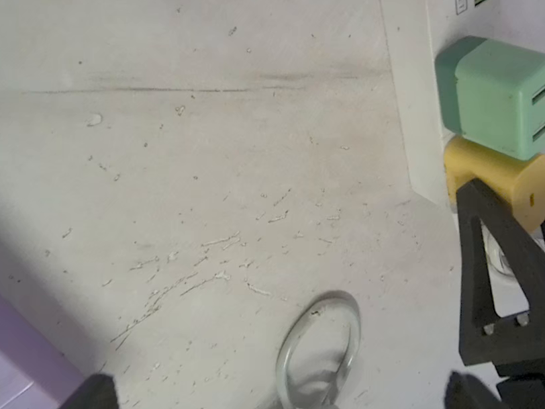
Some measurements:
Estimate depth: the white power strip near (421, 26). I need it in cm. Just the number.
20.4
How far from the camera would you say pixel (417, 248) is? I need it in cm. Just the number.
31.2
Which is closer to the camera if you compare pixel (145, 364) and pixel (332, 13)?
pixel (332, 13)
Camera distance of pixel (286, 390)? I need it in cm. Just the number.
29.4
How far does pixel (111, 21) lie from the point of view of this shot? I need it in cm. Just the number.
15.9
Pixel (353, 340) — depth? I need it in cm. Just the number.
31.1
